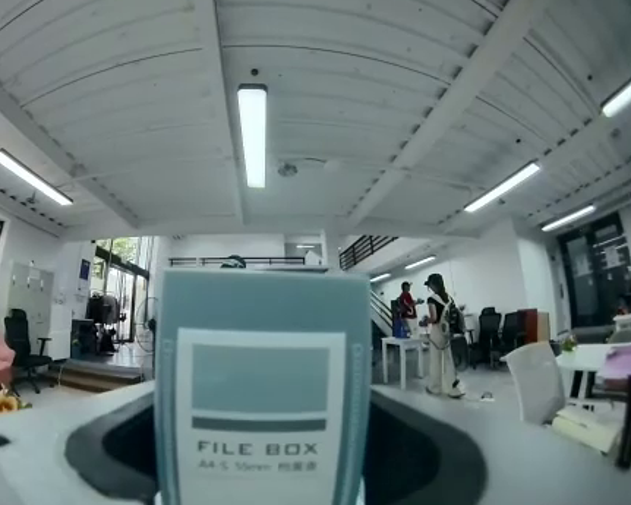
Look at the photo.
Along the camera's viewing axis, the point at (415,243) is 4.7 meters out.
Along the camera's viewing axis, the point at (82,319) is 2.8 meters out.
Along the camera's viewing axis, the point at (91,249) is 3.3 meters out.
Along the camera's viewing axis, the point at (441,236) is 4.3 meters out.
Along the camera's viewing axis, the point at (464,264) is 4.5 meters out.
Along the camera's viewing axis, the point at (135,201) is 2.6 meters out.
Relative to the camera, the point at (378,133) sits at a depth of 2.2 meters.
